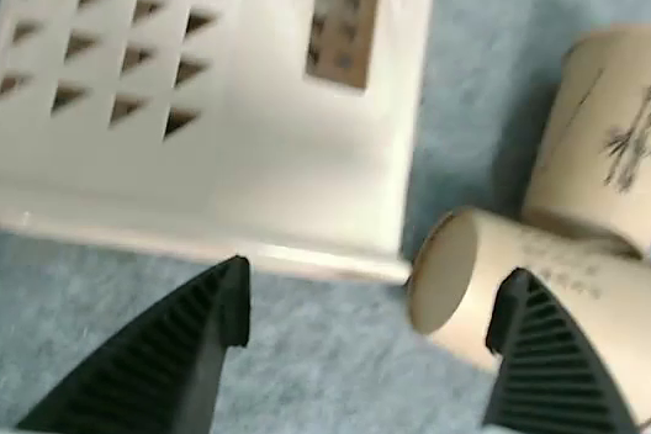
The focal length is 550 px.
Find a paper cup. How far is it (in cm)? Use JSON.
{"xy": [599, 184], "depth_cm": 23.4}
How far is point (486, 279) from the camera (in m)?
0.196
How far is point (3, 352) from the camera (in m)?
0.203
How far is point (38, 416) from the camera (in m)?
0.079
